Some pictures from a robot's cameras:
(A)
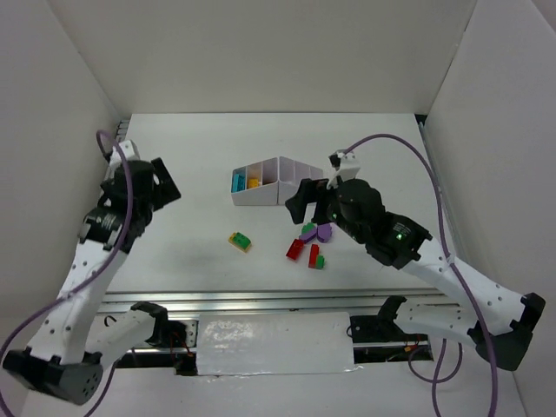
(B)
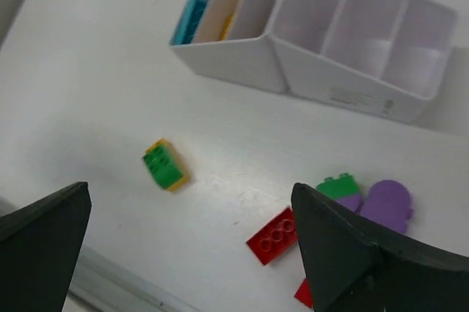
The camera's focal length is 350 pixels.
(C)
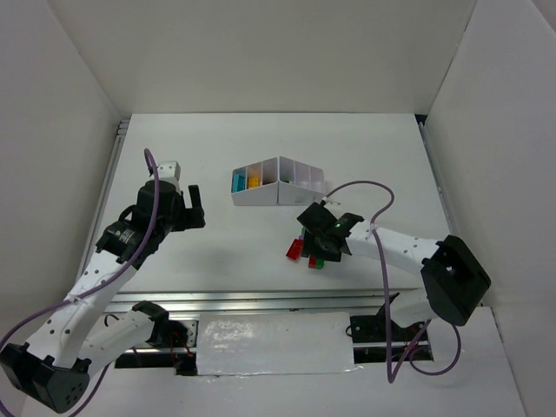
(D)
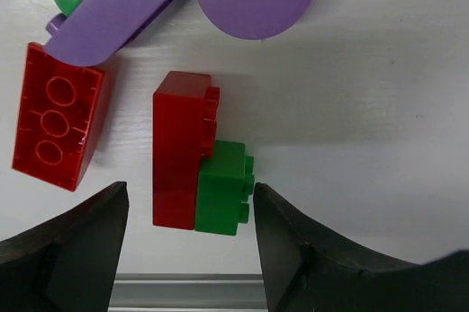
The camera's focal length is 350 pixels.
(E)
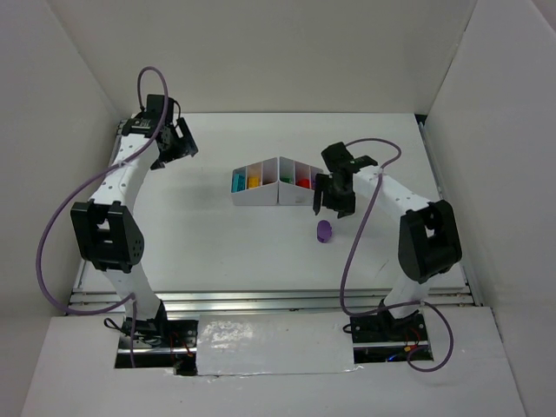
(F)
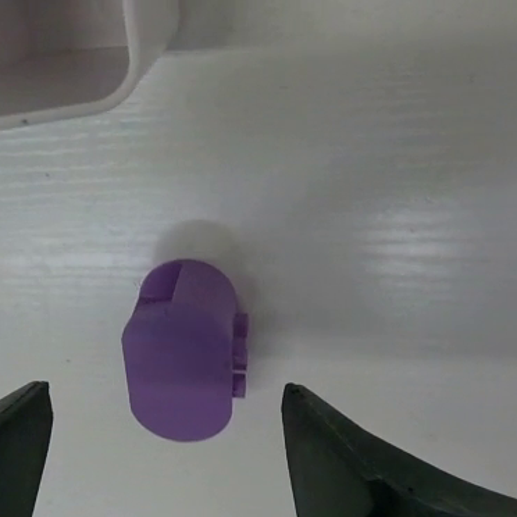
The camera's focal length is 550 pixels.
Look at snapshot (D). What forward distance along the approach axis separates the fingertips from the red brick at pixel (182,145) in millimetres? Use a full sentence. The approach depth from the fingertips to the red brick at pixel (182,145) is about 9 mm.
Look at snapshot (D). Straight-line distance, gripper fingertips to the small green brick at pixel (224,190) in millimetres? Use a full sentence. From the end effector fingertips to the small green brick at pixel (224,190) it is 15 mm.
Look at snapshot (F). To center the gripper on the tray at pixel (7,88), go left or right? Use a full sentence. Relative to my fingers, the tray at pixel (7,88) is on my left.
